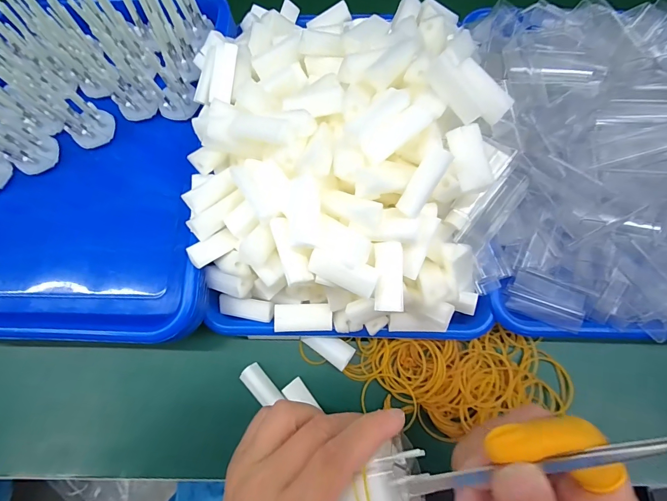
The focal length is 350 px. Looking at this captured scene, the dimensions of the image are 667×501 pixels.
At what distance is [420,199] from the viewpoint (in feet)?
0.721

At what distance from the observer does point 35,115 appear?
0.317 meters

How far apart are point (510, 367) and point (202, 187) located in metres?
0.282

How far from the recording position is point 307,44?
27.0 centimetres

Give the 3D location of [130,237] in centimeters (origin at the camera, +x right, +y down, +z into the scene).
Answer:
(-22.3, -1.5, 37.9)

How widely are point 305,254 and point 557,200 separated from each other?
202mm

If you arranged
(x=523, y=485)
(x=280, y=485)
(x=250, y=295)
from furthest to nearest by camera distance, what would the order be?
(x=250, y=295)
(x=280, y=485)
(x=523, y=485)

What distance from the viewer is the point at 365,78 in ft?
0.757

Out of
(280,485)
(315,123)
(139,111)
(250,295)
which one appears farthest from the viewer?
(139,111)

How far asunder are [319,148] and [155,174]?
0.227 metres

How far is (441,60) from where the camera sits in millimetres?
215

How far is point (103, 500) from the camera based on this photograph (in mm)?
601

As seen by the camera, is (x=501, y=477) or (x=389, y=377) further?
(x=389, y=377)

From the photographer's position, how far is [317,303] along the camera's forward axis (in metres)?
0.275

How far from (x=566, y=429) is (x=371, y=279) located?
11.6 centimetres

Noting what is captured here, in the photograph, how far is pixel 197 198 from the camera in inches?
9.78

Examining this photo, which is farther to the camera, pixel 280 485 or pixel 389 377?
pixel 389 377

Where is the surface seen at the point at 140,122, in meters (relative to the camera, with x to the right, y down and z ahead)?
(-0.188, -0.124, 0.331)

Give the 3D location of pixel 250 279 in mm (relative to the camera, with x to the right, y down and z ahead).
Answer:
(-61, 21, 254)

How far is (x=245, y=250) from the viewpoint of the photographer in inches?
9.19

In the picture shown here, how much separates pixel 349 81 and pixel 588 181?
0.644 ft

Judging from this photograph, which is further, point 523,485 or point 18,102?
point 18,102

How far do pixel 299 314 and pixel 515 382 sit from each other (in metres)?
0.184
